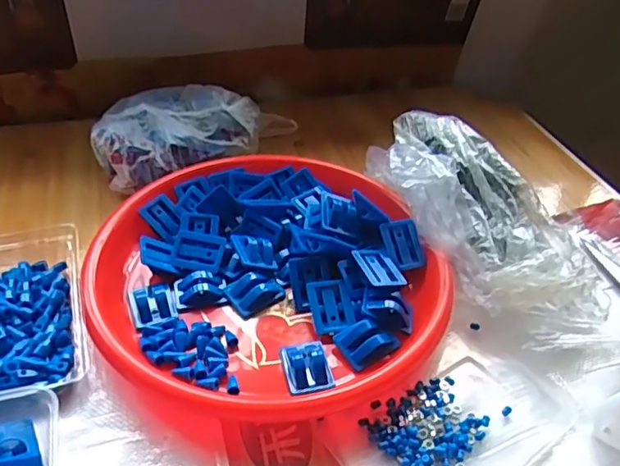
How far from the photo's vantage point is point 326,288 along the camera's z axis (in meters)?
0.478

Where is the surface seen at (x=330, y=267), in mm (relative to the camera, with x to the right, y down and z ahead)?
(18, 29, 488)

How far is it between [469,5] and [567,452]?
595mm

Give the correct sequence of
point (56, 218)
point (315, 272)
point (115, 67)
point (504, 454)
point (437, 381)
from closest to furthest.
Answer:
1. point (504, 454)
2. point (437, 381)
3. point (315, 272)
4. point (56, 218)
5. point (115, 67)

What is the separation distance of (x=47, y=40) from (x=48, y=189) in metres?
0.193

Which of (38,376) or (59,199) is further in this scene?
(59,199)

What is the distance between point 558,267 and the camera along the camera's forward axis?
1.494 feet

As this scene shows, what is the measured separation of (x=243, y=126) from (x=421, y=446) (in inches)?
15.68

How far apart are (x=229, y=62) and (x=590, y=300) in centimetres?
52.0

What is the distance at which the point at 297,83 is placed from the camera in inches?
30.92

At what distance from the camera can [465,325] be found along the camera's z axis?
48.0cm

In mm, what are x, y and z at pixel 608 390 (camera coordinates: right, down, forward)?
(235, 124, 450)

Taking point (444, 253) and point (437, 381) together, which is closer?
point (437, 381)

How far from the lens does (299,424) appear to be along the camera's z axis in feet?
1.320

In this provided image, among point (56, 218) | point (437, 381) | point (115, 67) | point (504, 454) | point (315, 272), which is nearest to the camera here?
point (504, 454)

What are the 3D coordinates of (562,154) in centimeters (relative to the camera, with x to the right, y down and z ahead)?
(31.1, -9.7, 70.6)

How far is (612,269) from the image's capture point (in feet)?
1.779

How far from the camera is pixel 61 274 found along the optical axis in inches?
19.03

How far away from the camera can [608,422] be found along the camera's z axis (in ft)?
1.293

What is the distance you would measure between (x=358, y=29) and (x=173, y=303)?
0.481 metres

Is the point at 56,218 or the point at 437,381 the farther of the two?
the point at 56,218

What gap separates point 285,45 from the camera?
76.2cm

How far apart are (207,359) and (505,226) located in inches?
11.07
